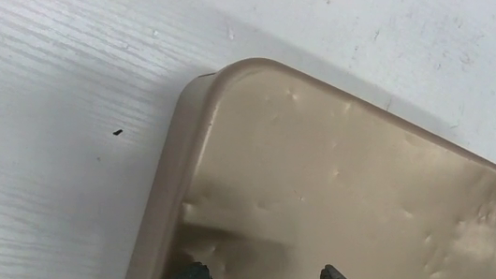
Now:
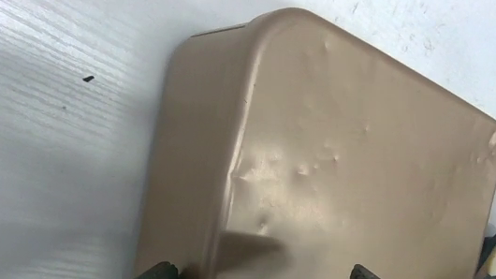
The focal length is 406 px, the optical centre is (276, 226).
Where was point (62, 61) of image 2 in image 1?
[95, 120]
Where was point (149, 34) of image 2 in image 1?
[169, 87]
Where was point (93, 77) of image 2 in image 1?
[121, 130]
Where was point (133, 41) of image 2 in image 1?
[155, 95]
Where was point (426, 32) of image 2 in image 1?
[462, 46]
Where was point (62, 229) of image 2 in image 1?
[101, 260]
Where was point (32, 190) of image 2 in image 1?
[75, 228]
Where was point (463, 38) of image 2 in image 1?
out of view
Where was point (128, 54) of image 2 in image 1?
[152, 107]
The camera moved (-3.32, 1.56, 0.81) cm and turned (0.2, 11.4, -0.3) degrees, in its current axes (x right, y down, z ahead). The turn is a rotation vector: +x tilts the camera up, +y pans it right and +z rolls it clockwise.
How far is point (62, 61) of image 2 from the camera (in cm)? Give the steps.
Match in image 1: (95, 120)
Lens distortion: small
Without the rotation = (95, 120) rotated by (-0.2, -11.4, 0.3) degrees = (-12, 108)
Parallax in x = -12 − 62 = -74 px
Pixels from centre = -12 − 276 = -288 px
Depth = (focal length × move right − pixels from centre × move ahead) ÷ parallax = (406 × (-3.32) − (-288) × 0.81) ÷ (-74) = (-1347.92 − (-233.28)) ÷ (-74) = -1114.64 ÷ (-74) = 15.1 cm
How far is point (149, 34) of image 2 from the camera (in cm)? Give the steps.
Match in image 1: (169, 87)
Lens distortion: small
Without the rotation = (169, 87) rotated by (-0.2, -11.4, 0.3) degrees = (78, 77)
Parallax in x = 78 − 149 = -71 px
Pixels from centre = 78 − 276 = -198 px
Depth = (focal length × move right − pixels from centre × move ahead) ÷ parallax = (406 × (-3.32) − (-198) × 0.81) ÷ (-71) = (-1347.92 − (-160.38)) ÷ (-71) = -1187.54 ÷ (-71) = 16.7 cm
